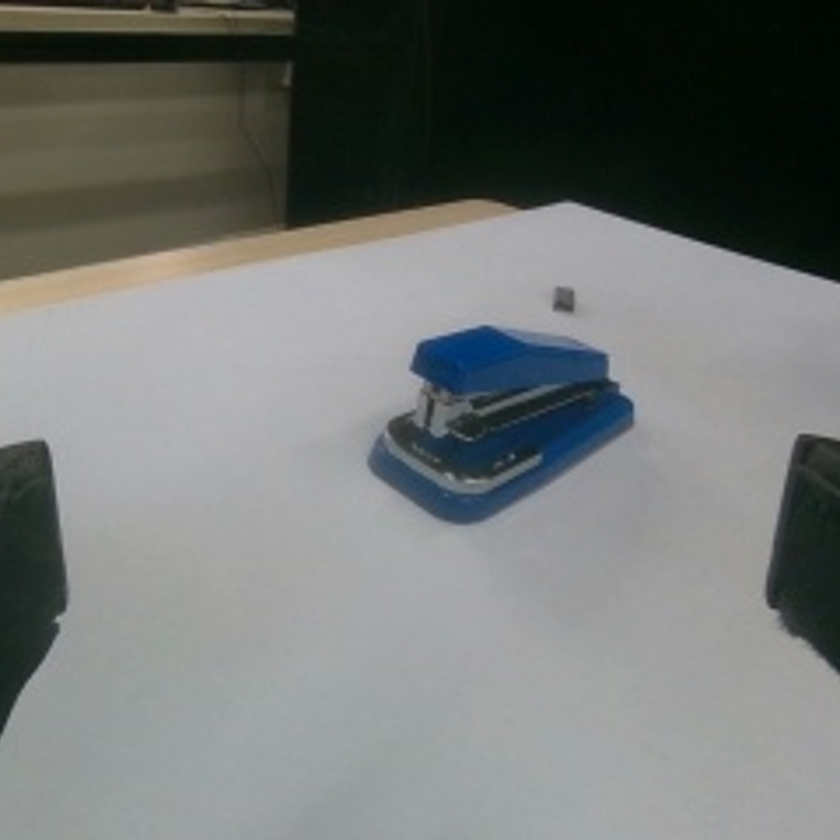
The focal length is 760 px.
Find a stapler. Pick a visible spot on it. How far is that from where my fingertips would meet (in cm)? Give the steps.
Where the fingertips would meet: pixel (404, 470), depth ≈ 11.4 cm
Stapler: pixel (523, 407), depth ≈ 31.6 cm
Ahead = object depth − fingertip depth = 31.6 − 11.4 = 20.2 cm
Right of the fingertips ≈ 6.6 cm
Down from the fingertips ≈ -1.3 cm
Straight-line distance = √(ahead² + right² + down²) = √(20.2² + 6.6² + (-1.3)²) = 21.3 cm
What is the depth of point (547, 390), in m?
0.330
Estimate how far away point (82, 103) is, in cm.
149.2
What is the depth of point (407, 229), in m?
0.680
